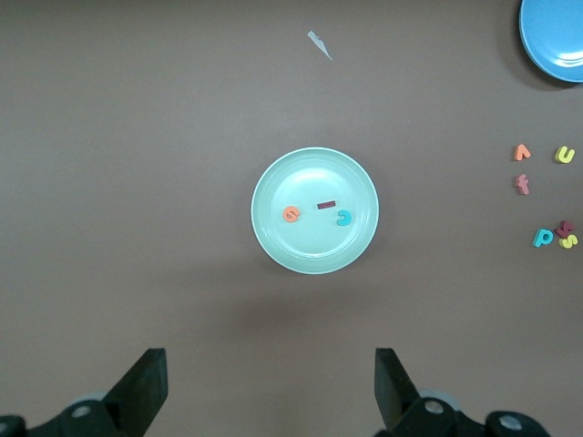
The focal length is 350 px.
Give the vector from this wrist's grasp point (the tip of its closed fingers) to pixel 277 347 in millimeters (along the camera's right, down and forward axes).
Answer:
(-18, 149, 432)

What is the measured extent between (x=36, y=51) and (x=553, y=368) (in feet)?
3.27

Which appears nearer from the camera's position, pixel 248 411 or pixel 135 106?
pixel 135 106

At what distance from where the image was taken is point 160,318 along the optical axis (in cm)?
58.5

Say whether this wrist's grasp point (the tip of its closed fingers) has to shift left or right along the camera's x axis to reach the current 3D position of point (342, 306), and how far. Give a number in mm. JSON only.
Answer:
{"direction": "right", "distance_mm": 90}

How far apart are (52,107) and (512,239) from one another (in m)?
0.77

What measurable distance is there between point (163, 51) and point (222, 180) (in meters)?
0.22

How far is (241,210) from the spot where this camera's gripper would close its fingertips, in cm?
41.9

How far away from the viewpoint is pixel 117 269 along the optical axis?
574 millimetres

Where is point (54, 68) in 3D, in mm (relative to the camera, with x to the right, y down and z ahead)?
(-368, -235, 535)

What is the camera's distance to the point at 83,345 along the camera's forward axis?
0.59 meters

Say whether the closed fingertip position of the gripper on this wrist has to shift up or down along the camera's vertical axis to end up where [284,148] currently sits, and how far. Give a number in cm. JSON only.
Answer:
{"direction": "up", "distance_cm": 17.9}

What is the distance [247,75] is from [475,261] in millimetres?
480

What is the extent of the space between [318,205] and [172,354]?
0.35m

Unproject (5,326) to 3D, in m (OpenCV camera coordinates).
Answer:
(-0.477, 0.172, 0.579)

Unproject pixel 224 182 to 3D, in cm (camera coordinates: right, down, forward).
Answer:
(-11.1, -6.4, 56.3)

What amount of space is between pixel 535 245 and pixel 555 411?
30.6 cm

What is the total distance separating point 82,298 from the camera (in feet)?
1.90

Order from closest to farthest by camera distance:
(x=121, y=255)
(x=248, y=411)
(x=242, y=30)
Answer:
(x=242, y=30), (x=121, y=255), (x=248, y=411)

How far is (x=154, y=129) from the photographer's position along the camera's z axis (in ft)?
1.80

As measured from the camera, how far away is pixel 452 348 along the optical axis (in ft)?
1.99

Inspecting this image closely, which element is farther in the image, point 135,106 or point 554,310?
point 554,310

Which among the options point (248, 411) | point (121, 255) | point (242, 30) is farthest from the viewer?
point (248, 411)

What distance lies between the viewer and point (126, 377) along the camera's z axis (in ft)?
0.41

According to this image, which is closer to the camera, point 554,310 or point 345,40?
point 345,40

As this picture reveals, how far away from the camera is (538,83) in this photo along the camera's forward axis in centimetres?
55.8

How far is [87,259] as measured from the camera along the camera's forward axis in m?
0.57
